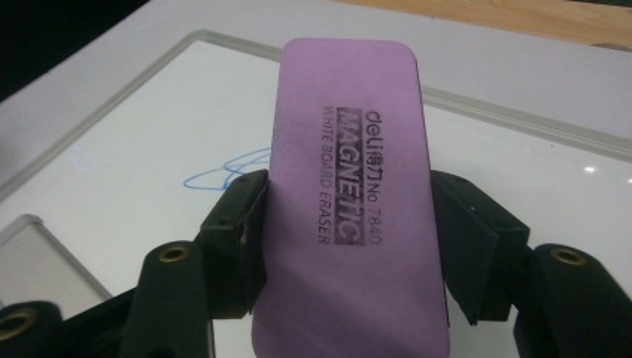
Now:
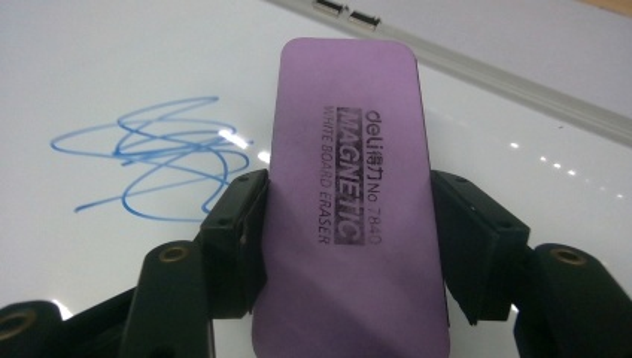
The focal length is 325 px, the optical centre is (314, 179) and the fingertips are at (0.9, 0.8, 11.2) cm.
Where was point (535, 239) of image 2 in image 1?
[537, 240]
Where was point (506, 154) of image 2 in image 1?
[505, 171]
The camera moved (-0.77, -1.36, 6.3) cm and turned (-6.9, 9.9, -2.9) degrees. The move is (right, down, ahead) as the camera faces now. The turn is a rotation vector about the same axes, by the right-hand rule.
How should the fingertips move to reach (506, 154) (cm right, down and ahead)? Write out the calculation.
Match in image 1: (505, 171)
Lens distortion: small
With the camera's turn undone = (505, 171) rotated by (6.9, -9.9, 2.9) degrees = (438, 141)
Disparity in x = 438 - 506 = -68 px
Pixels from centre = 438 - 314 = 124 px
Depth = (focal length * move right - pixels from centre * move ahead) / disparity = (325 * (-0.77) - 124 * 6.3) / (-68) = (-250.25 - 781.2) / (-68) = -1031.45 / (-68) = 15.2 cm
Right of the camera = (x - centre x) * depth / focal length = (506 - 314) * 15.2 / 325 = 9.0 cm
Down from the camera = (y - centre y) * depth / focal length = (154 - 179) * 15.2 / 325 = -1.2 cm
Offset = (right, down, depth) - fingertips = (9.0, -1.2, 15.2) - (0.9, 0.8, 11.2) = (8.1, -2.0, 4.0) cm
If I closed now, would that point be between the fingertips? no
